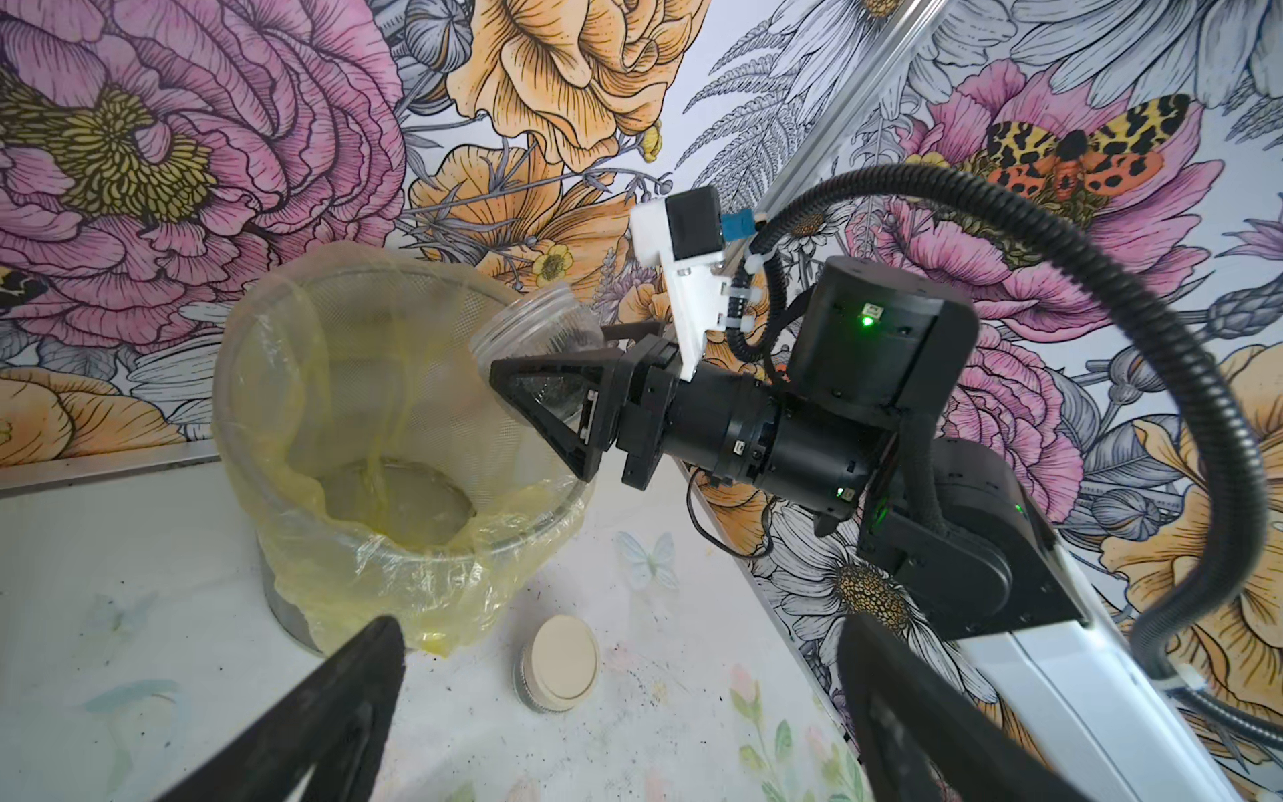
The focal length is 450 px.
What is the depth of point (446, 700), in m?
0.448
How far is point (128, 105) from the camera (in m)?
0.285
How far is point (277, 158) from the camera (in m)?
0.347
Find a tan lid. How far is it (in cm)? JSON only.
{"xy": [558, 661], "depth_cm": 45.2}
